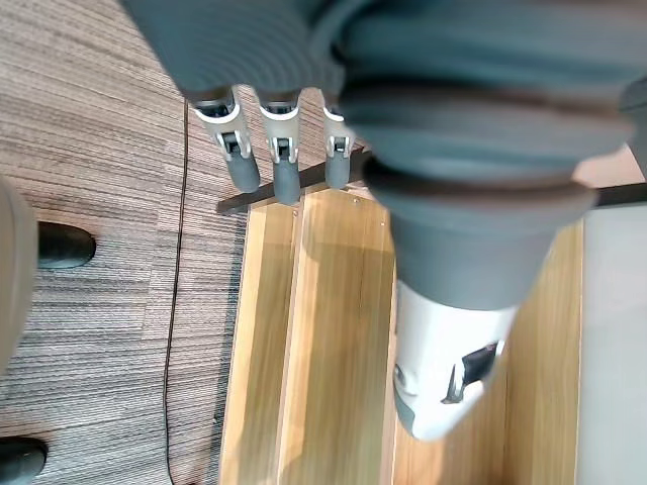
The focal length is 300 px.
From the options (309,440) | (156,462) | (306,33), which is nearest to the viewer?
(306,33)

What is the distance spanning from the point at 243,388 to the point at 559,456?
0.42 meters

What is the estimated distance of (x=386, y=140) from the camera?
5.5 centimetres

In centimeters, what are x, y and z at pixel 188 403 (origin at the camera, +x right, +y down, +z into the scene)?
(-25.2, 27.0, 53.5)

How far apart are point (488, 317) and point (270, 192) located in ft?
1.21

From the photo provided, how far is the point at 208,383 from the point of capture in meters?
0.55

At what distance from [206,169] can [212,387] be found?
1.314ft

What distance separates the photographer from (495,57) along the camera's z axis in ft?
0.15

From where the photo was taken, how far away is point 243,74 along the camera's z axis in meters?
0.07

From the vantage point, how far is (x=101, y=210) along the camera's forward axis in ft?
1.54

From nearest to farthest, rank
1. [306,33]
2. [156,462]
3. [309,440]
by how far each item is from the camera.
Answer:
1. [306,33]
2. [309,440]
3. [156,462]

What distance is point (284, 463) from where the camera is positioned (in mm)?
347

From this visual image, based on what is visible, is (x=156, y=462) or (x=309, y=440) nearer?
(x=309, y=440)

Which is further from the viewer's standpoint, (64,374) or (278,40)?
(64,374)

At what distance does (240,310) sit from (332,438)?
23.1 centimetres

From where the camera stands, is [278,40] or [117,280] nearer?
[278,40]

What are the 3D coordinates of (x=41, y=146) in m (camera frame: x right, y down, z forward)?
(-0.416, -0.150, 0.432)

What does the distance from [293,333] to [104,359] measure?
33.5cm

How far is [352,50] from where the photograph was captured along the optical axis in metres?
0.05

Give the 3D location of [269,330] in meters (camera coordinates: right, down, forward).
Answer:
(-0.104, 0.134, 0.507)

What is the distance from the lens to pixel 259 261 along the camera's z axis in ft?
1.65

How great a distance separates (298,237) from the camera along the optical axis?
372 mm

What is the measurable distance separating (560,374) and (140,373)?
1.925ft
